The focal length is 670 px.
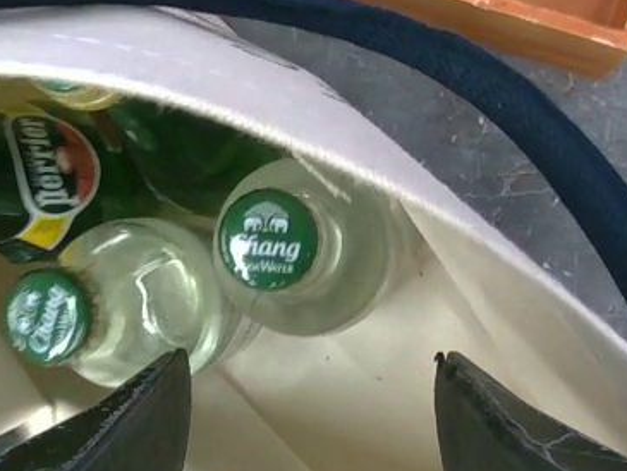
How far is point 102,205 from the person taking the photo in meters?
0.253

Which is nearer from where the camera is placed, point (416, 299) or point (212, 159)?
point (212, 159)

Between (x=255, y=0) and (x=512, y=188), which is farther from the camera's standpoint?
(x=512, y=188)

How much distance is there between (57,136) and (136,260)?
0.174 ft

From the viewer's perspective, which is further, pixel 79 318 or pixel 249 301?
pixel 249 301

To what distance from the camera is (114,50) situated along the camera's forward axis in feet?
0.373

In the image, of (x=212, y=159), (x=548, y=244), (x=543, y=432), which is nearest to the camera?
(x=543, y=432)

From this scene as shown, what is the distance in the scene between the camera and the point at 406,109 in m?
0.340

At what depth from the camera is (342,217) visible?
0.672 ft

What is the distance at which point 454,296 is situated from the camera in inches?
12.98

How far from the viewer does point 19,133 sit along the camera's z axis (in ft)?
0.734

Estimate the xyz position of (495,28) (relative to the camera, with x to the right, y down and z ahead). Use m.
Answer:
(0.082, -0.092, 0.308)

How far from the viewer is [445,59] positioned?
0.192m

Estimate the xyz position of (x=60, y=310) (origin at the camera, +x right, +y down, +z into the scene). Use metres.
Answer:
(-0.069, 0.021, 0.183)

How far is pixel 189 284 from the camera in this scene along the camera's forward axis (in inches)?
9.29

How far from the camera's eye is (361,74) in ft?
1.126

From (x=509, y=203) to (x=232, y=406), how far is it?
0.565ft

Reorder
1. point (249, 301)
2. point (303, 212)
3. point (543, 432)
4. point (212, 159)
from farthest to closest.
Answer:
point (212, 159), point (249, 301), point (303, 212), point (543, 432)

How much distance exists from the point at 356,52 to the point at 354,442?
0.644ft

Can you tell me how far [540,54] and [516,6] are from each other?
0.039 meters

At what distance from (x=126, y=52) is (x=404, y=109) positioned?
241mm

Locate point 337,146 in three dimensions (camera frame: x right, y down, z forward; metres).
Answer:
(0.003, -0.012, 0.096)
